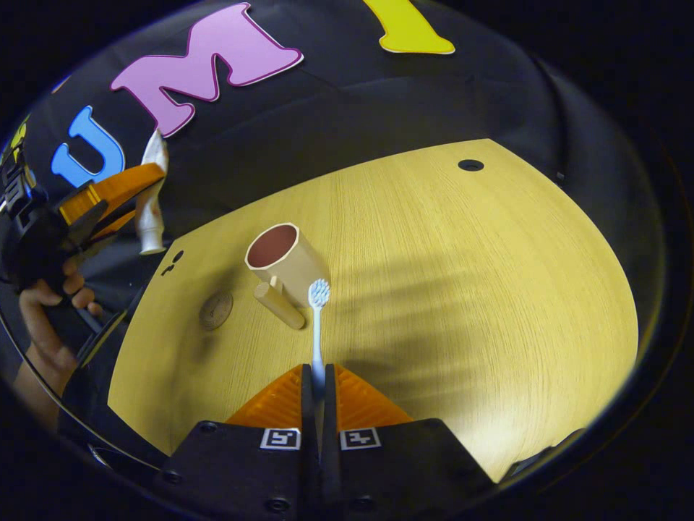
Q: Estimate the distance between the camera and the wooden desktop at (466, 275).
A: Roughly 10 inches
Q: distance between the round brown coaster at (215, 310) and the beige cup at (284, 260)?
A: Roughly 9 inches
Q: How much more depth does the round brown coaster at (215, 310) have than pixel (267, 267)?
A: Roughly 5 inches
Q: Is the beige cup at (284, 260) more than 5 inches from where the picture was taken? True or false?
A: True
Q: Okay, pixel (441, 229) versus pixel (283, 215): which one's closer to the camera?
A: Pixel (441, 229)
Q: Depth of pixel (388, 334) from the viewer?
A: Roughly 9 inches
